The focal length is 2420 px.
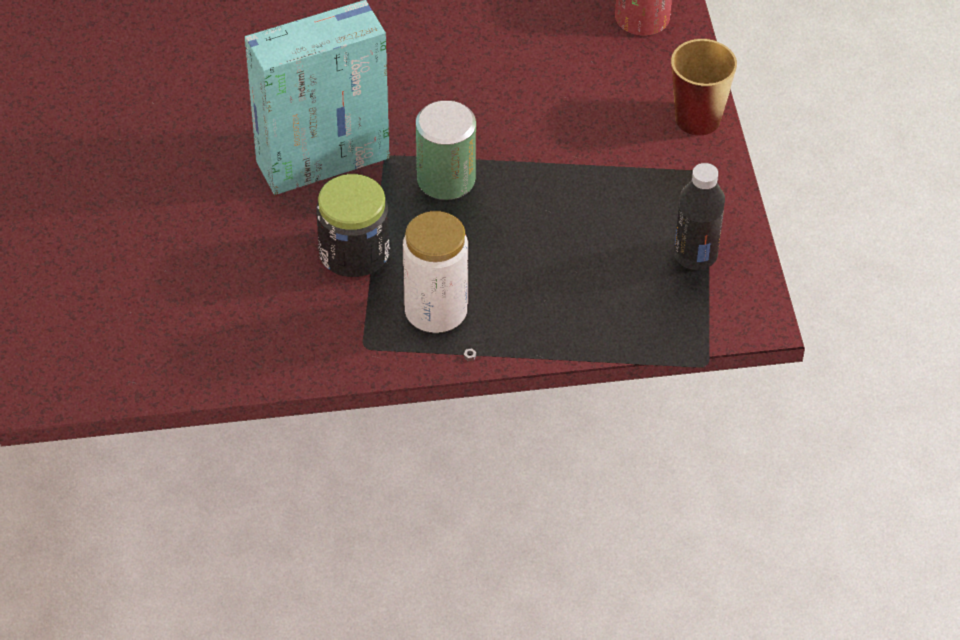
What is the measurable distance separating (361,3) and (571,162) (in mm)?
350

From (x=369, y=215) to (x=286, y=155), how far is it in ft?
0.574

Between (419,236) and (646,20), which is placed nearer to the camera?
(419,236)

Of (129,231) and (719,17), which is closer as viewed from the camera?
(129,231)

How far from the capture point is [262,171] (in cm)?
306.7

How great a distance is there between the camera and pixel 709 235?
9.606 feet

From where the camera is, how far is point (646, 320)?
9.591 feet

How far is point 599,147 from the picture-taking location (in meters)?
3.104

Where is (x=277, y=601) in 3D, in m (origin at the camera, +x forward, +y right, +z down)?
(3.625, -0.304, 0.423)

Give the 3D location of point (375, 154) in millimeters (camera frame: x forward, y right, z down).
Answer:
(3071, -133, -210)

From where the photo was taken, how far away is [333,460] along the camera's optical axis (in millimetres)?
3790

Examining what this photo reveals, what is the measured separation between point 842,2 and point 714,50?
1438 millimetres

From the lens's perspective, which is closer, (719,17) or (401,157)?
(401,157)

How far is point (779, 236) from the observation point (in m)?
4.093

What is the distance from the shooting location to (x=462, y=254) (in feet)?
9.254

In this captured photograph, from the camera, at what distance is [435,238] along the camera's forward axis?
9.224ft

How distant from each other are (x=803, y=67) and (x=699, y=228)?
4.947 ft
